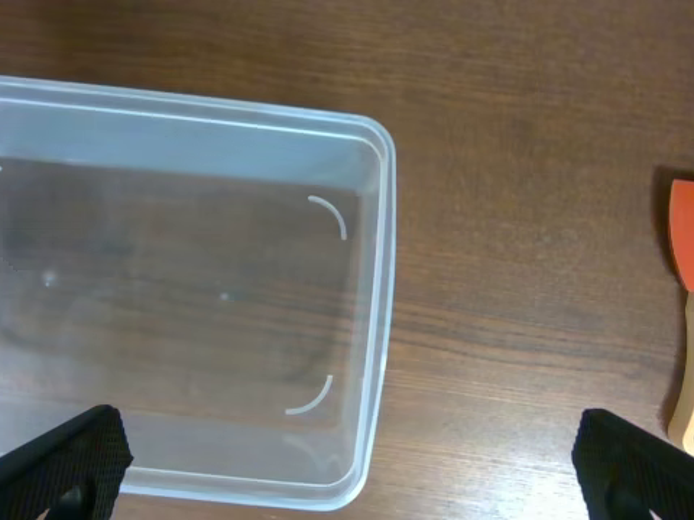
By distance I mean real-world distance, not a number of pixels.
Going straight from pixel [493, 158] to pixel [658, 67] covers 12.8 centimeters.
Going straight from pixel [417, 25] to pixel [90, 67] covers 23.0 centimeters.
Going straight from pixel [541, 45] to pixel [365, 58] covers 12.1 centimeters.
